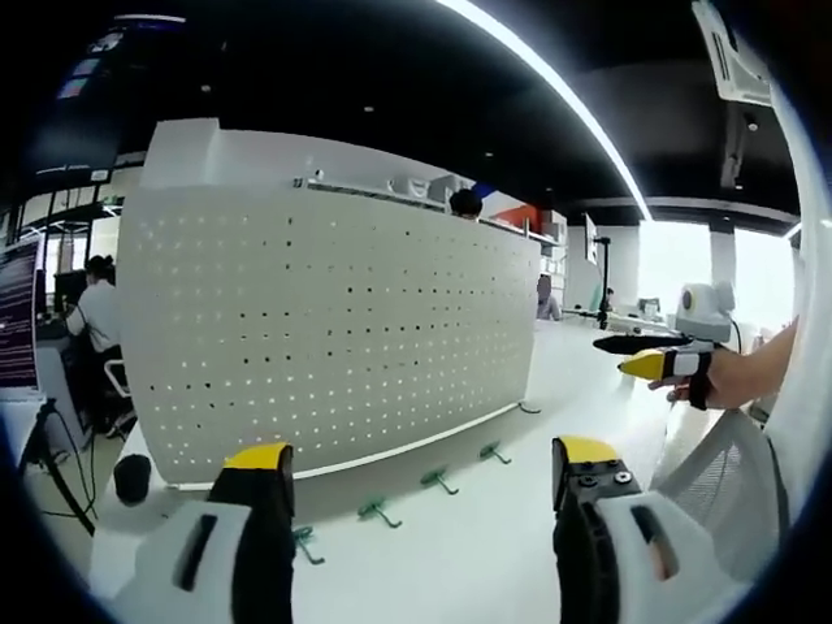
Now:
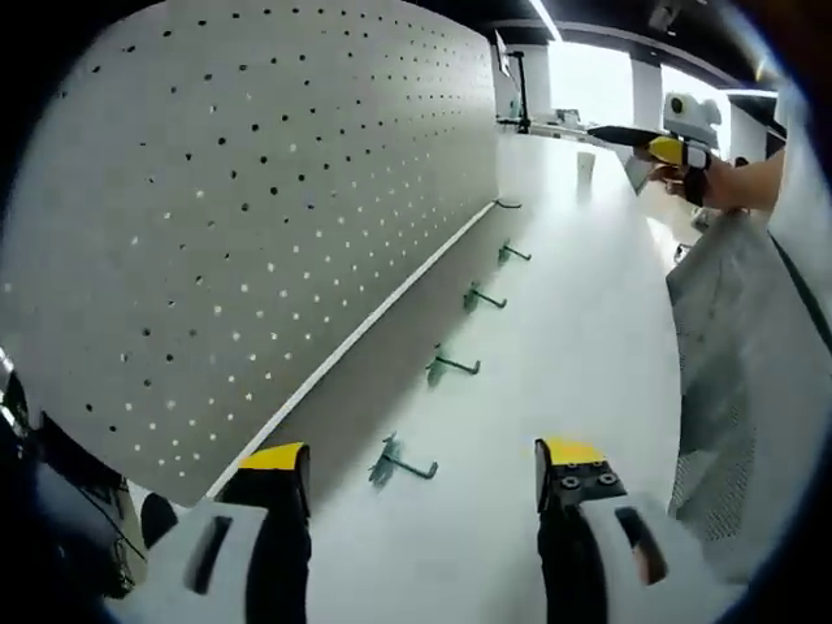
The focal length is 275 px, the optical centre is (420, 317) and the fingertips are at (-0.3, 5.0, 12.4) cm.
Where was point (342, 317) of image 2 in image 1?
[347, 447]
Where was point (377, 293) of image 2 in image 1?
[379, 444]
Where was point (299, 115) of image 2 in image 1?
[358, 290]
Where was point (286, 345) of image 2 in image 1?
[301, 443]
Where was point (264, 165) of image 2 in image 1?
[326, 314]
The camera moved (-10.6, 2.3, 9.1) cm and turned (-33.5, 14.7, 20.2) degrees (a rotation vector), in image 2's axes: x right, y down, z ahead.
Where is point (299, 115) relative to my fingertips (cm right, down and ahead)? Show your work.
Same point in image 1: (358, 290)
Lens distortion: too large to triangulate
Depth by eye ~ 15.0 cm
Right of the camera ~ -9.1 cm
Down from the camera ~ -15.2 cm
From the fingertips = (right, down, depth) - fingertips = (-9.1, -15.2, 15.0) - (-0.3, 5.0, 12.4) = (-8.8, -20.2, 2.6) cm
Between the fingers? no
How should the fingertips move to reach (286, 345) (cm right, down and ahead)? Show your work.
Same point in image 1: (301, 443)
Lens distortion: too large to triangulate
Depth by eye ~ 21.9 cm
Right of the camera ~ -11.6 cm
Down from the camera ~ 2.4 cm
From the fingertips = (right, down, depth) - fingertips = (-11.6, 2.4, 21.9) - (-0.3, 5.0, 12.4) = (-11.3, -2.6, 9.5) cm
Between the fingers? no
